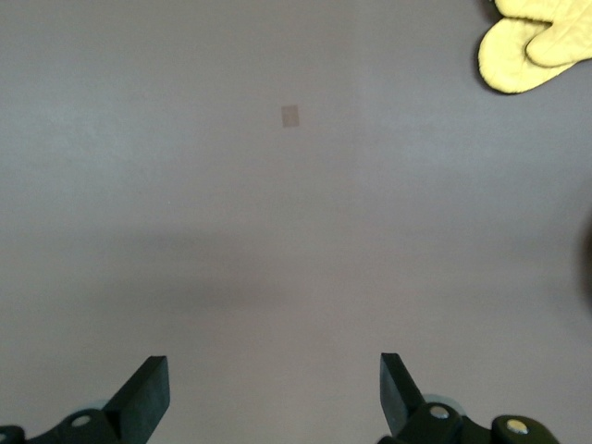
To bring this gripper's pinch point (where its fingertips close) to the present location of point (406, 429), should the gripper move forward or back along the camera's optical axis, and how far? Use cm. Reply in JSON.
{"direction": "back", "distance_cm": 6.6}

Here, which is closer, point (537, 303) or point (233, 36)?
point (233, 36)

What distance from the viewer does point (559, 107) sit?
1.629ft

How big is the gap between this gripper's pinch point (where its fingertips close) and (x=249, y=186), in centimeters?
38.7

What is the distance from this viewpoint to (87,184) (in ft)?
1.758

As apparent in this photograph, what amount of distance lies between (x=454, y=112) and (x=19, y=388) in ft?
2.644

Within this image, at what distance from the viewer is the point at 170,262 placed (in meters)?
0.547

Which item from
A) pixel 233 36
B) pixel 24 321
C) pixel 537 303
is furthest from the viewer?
pixel 24 321

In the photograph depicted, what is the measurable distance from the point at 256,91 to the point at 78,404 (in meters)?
0.580

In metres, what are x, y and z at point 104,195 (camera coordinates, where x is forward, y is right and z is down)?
(0.537, -0.294, -0.046)

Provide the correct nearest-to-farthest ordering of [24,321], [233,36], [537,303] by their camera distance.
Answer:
1. [233,36]
2. [537,303]
3. [24,321]

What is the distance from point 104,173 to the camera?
20.98 inches

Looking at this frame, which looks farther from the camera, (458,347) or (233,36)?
(458,347)

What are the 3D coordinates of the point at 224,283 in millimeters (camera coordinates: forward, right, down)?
(548, -114, 88)

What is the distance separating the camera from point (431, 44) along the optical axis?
1.614 ft

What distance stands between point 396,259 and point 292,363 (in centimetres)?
23.0

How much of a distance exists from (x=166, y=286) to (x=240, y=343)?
5.73 inches

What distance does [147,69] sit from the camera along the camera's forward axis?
511 millimetres

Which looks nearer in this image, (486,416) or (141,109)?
(141,109)

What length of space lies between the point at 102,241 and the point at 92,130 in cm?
16.6

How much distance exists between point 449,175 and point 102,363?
61.3 cm

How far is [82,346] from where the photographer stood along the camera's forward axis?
0.572m

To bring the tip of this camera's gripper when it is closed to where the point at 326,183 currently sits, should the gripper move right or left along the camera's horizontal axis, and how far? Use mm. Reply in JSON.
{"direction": "right", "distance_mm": 51}

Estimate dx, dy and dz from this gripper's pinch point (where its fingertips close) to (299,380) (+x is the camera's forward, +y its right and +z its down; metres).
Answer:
(0.402, 0.011, 0.182)

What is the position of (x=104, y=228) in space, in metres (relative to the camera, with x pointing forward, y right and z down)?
(0.544, -0.298, 0.004)

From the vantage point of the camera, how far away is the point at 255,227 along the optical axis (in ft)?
1.752

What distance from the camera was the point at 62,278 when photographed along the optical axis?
55.8cm
